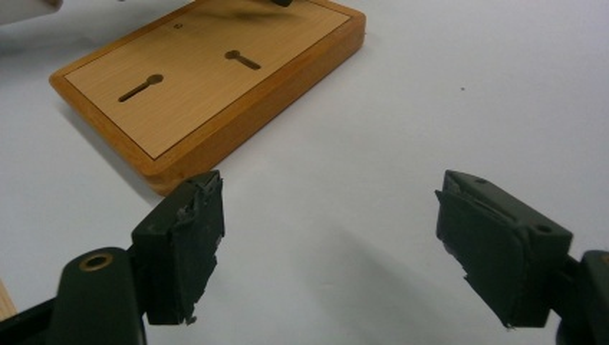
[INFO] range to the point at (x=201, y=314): 12.6 cm
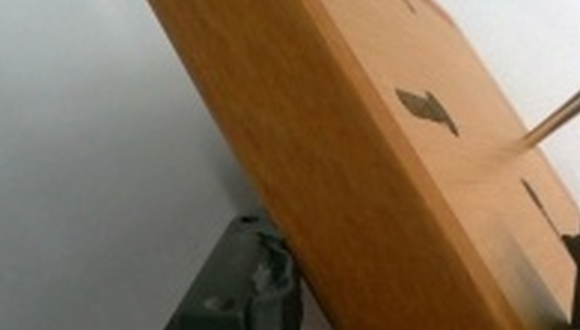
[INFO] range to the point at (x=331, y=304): 8.1 cm
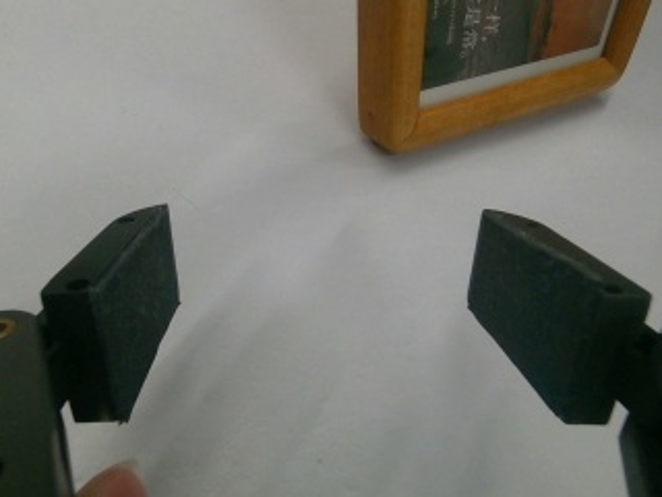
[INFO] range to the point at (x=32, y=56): 16.9 cm
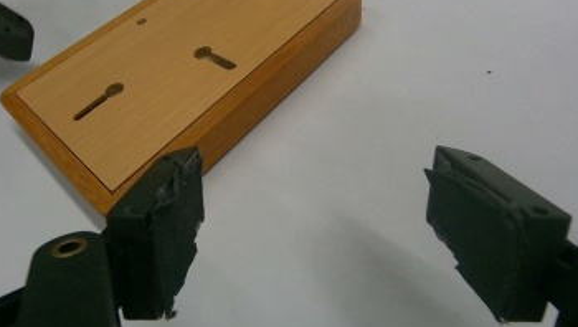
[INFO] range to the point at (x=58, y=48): 24.6 cm
